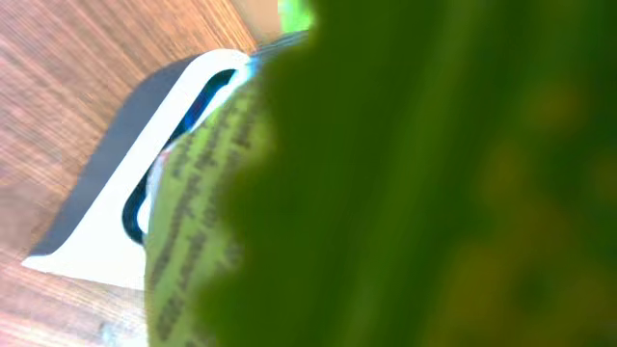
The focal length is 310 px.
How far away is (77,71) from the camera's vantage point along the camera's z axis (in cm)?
16.3

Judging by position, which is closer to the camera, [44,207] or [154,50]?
[44,207]

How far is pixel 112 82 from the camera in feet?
0.576

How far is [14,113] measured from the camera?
14.4cm

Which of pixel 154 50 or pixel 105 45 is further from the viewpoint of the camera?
pixel 154 50

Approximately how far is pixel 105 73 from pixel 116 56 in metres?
0.013

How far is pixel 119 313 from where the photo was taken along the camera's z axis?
0.180m

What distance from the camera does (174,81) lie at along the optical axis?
0.125 metres

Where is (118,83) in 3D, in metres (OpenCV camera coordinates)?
(-0.108, -0.051, 0.178)

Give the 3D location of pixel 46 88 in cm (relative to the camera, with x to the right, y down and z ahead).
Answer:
(-12.8, -4.2, 15.3)

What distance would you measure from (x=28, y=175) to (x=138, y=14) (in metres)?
0.109

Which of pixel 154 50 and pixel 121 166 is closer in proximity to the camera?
pixel 121 166

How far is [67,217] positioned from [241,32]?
0.590 feet

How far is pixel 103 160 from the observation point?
0.140 m

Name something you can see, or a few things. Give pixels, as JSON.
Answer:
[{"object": "green printed packet", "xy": [203, 194]}]

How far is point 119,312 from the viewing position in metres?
0.180

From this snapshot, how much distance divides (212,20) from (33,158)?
144 millimetres

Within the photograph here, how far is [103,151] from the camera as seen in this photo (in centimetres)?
15.1
